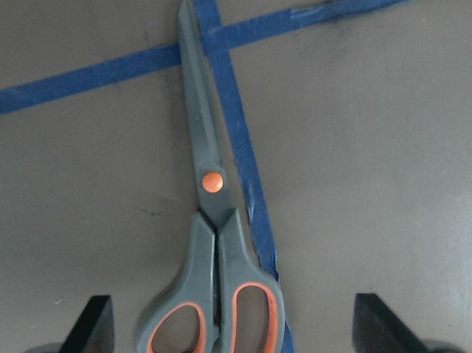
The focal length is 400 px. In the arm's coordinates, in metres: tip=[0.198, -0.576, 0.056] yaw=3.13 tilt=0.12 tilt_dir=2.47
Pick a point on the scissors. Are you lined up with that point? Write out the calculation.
Scissors: pixel (219, 270)
Spot straight below the gripper: (219, 250)
Error right in the image ≈ 0.000 m
Error up in the image ≈ -0.012 m
Image right, in the arm's axes = (cos(yaw), sin(yaw)) = (cos(3.13), sin(3.13)) = (-1.000, 0.012)
Image up, in the arm's axes = (-sin(yaw), cos(yaw)) = (-0.012, -1.000)
Move = error right × image right + error up × image up = 0.000 × (-1.000, 0.012) + (-0.012) × (-0.012, -1.000) = (0.000, 0.012) m
Target = tip + move = (0.198, -0.576) + (0.000, 0.012) = (0.198, -0.564) m
Distance to move = √(0.000² + 0.012²) = 0.012 m
Lined up (within 0.02 m)? 0.012 < 0.02, so yes
